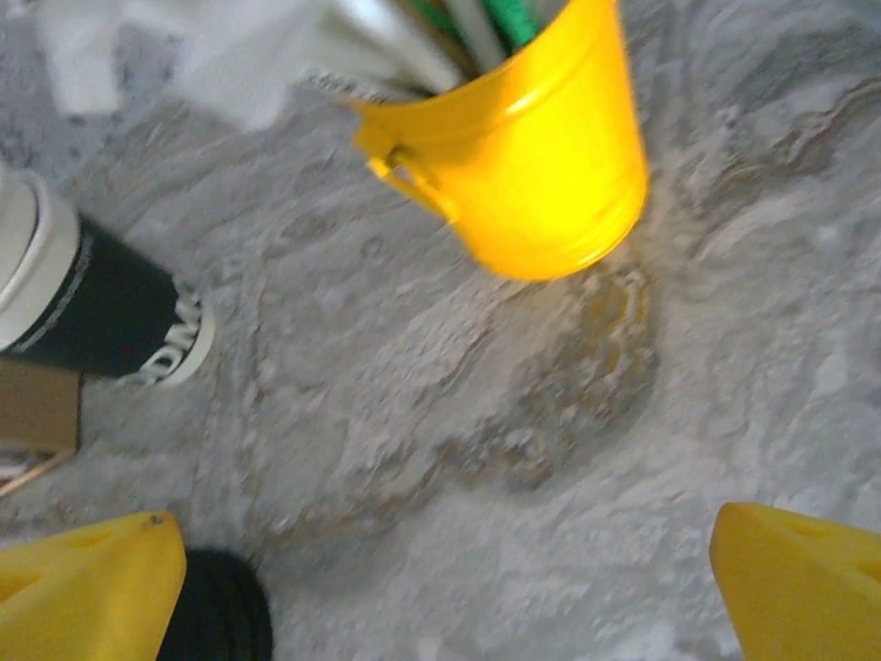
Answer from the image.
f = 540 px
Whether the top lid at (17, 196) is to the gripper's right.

no

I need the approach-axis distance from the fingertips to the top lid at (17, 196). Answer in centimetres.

15.2cm

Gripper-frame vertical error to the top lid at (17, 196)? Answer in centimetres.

2.9cm up

